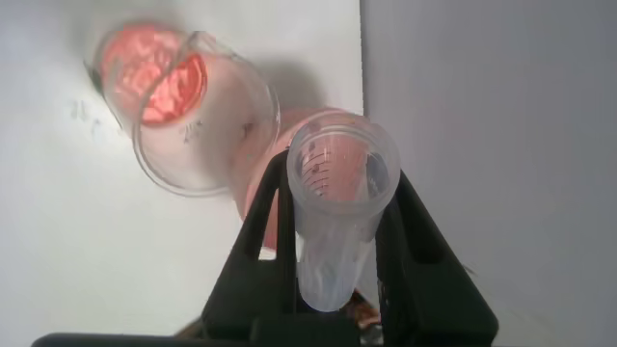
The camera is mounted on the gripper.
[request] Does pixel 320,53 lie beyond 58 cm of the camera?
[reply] No
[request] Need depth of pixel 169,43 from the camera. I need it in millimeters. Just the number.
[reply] 223
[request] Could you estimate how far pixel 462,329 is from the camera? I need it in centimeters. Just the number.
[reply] 6.4
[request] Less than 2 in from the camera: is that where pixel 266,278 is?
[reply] No
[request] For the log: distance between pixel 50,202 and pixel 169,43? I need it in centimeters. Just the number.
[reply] 14.5
